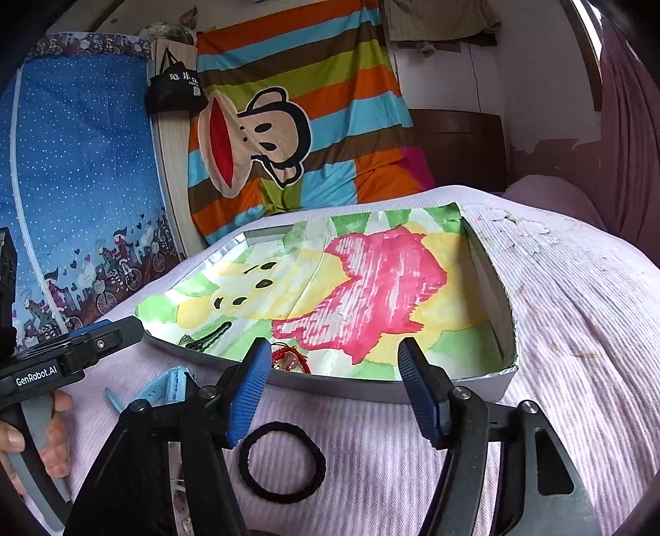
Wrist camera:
- Depth reading at the spot at column 158, row 189 (mm)? A rough figure will do.
- 981 mm
- Give me the direct distance from the spot at column 372, row 251 to the spot at column 328, row 87. I need it in mm. A rough figure will do.
- 1398 mm
- Length of the straight line joining the spot at column 486, row 321 and the spot at column 158, row 189 (mm)? A rough figure will do.
- 1351 mm
- Straight-line distance, the spot at column 293, row 279 to the spot at column 243, row 293 (mm)? A rough figure will do.
- 64 mm
- Which of these two is further from the camera: the spot at column 486, row 321, the spot at column 372, row 251?
- The spot at column 372, row 251
- what depth is the spot at column 328, row 87 at
I need it in mm. A rough figure will do.
- 1183 mm
